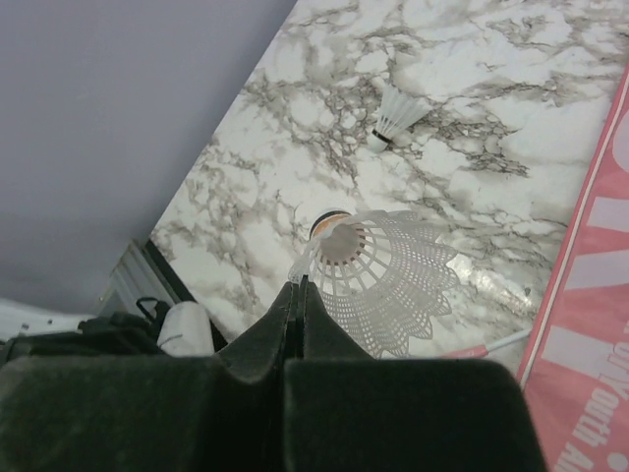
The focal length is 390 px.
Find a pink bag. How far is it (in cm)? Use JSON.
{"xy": [573, 374], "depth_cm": 28.6}
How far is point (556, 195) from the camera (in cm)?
36.8
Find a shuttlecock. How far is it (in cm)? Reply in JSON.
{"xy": [400, 110], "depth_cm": 46.7}
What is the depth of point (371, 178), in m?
0.501
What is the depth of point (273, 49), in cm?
72.3
